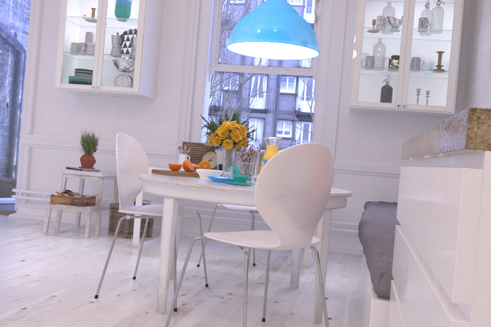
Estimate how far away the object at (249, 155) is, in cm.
317.2
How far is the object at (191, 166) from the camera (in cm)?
344.8
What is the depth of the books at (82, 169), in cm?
515.1
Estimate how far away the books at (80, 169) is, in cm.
515.1
